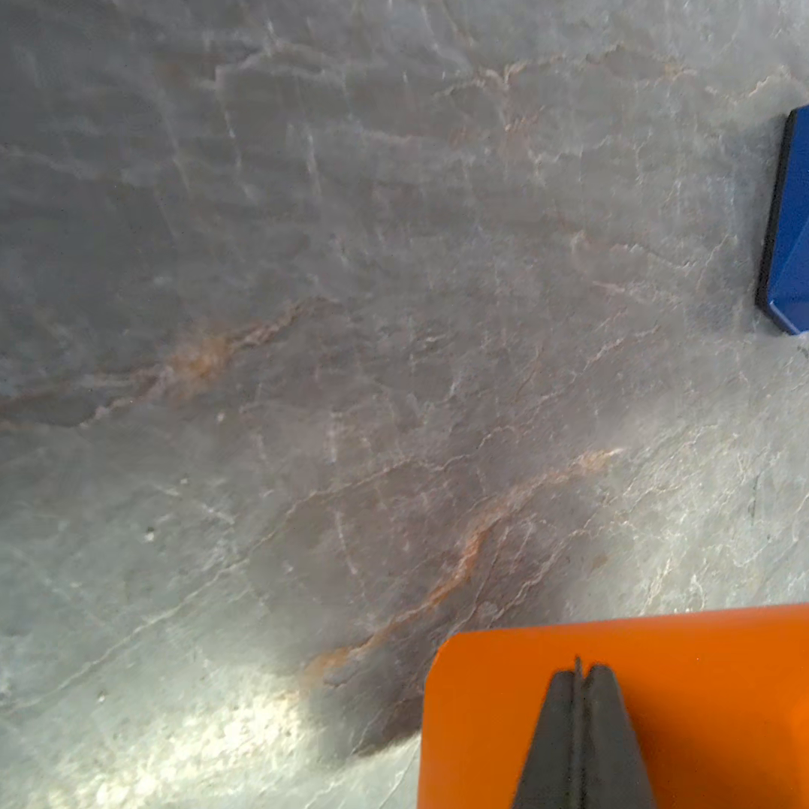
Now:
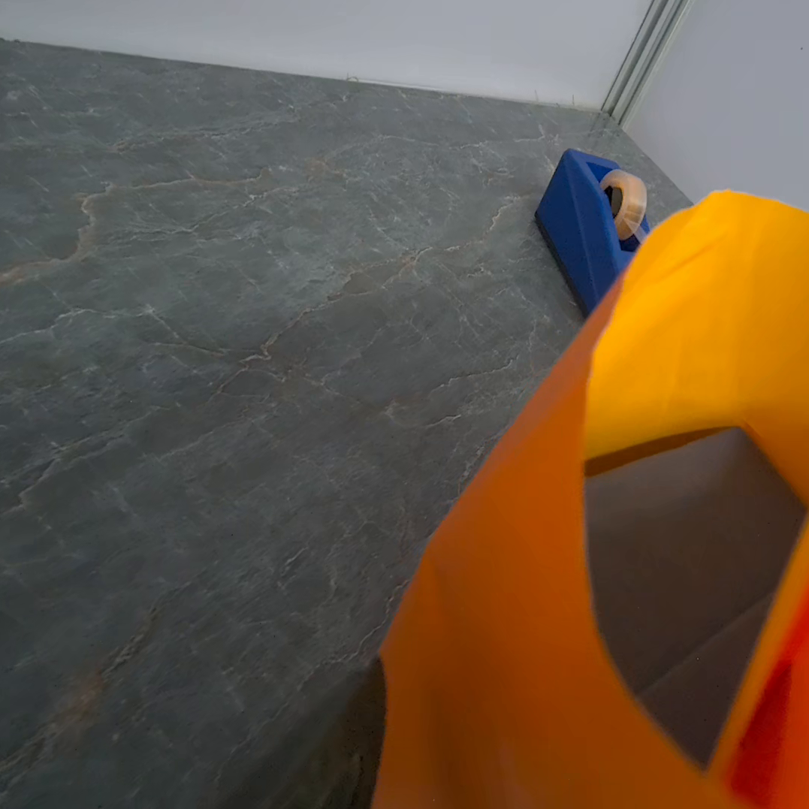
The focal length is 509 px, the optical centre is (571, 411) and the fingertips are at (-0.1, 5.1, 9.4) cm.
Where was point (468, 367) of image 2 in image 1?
[654, 243]
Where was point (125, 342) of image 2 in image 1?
out of view
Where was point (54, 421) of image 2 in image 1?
out of view
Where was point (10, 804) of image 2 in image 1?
[109, 425]
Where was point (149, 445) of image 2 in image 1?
[360, 107]
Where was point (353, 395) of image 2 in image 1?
[555, 196]
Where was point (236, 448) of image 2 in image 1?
[435, 177]
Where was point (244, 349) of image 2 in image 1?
[489, 57]
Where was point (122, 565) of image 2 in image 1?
[286, 235]
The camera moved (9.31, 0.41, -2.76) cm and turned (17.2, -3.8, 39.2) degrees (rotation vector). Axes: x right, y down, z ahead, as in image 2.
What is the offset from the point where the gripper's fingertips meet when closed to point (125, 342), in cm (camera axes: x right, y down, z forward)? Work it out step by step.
Match in image 1: out of view, so can't triangulate
Depth: about 23.6 cm
Right of the camera: about -20.8 cm
Down from the camera: about -3.0 cm
Offset = (right, down, depth) - fingertips = (-20.8, -3.0, 23.6) - (-0.1, 5.1, 9.4) = (-20.7, -8.1, 14.2) cm
If I closed now, would that point be between the fingertips? no
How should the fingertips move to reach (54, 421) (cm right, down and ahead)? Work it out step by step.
Match in image 1: out of view, so can't triangulate
Depth: about 20.5 cm
Right of the camera = (x - centre x) * depth / focal length = (54 - 571) * 20.5 / 509 = -20.8 cm
Down from the camera = (y - centre y) * depth / focal length = (421 - 411) * 20.5 / 509 = 0.4 cm
Offset = (right, down, depth) - fingertips = (-20.8, 0.4, 20.5) - (-0.1, 5.1, 9.4) = (-20.7, -4.7, 11.1) cm
If I closed now, would that point be between the fingertips? no
